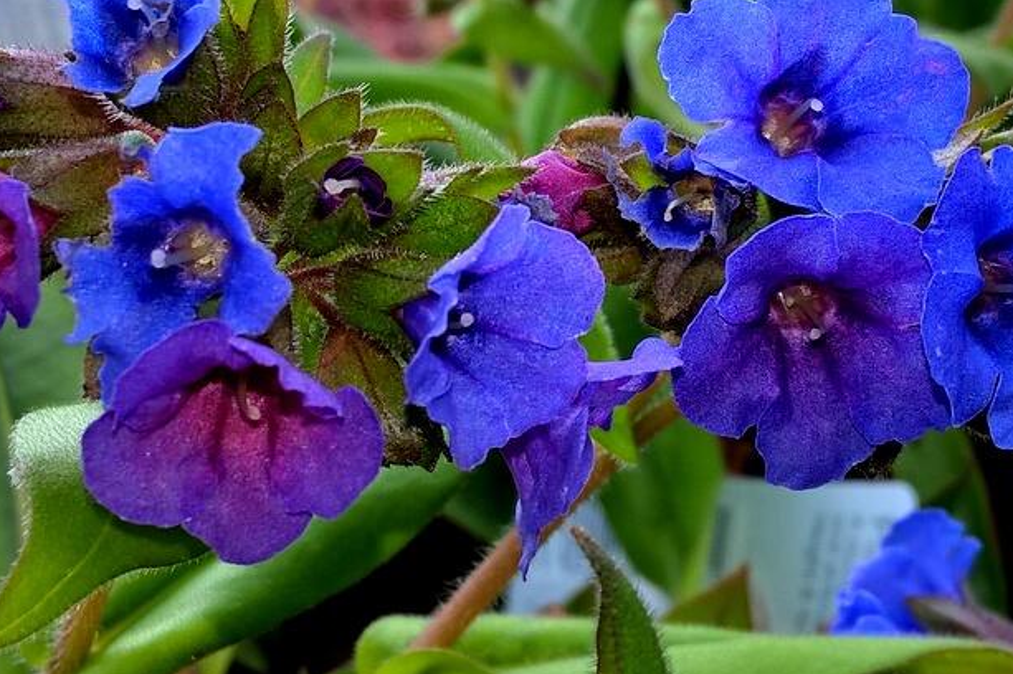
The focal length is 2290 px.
What does the magenta flower seen at [230, 443] measure across?
Answer:
0.7 in
What is the distance between the camera and the green leaf seen at [719, 668]?
Answer:
6.8 in
Would you say the plant stalk seen at [447, 631] or the magenta flower seen at [230, 443] is farther from the camera?
Answer:
the plant stalk
